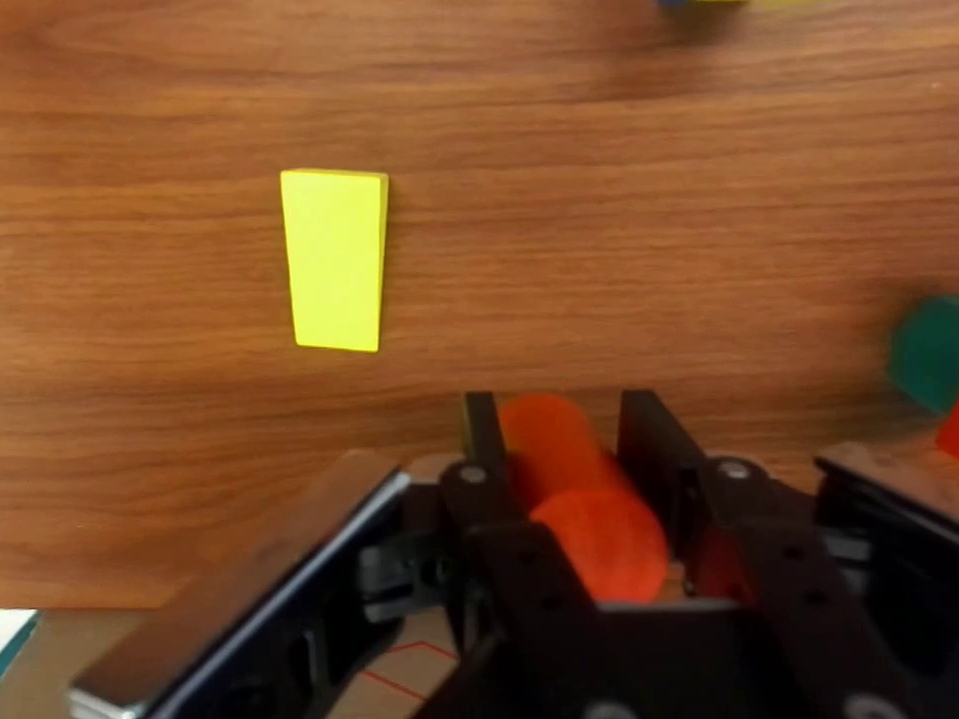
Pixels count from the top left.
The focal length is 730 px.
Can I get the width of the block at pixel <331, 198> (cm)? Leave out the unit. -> 3.0
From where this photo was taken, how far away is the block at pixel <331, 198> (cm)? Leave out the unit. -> 22.3
